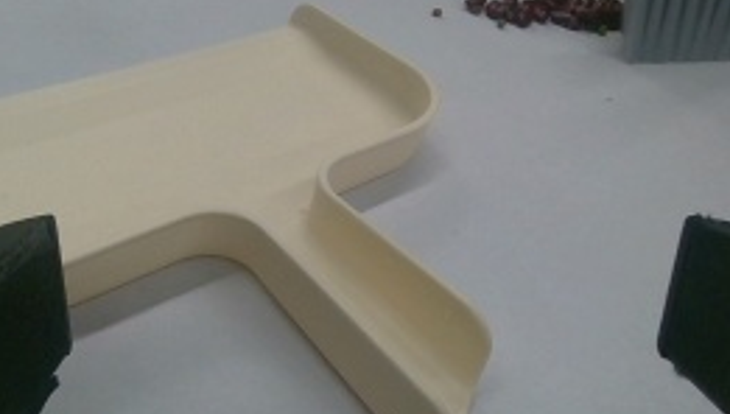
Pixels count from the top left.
> hey which is further back, the point at 504,379 or the point at 678,46
the point at 678,46
> How far is the point at 236,93 located from the point at 613,342?
about 152 mm
> What's the 3D distance the point at 678,46 to the point at 311,323?
about 258 mm
> Can you measure the point at 12,43 to the point at 504,379?
about 222 mm
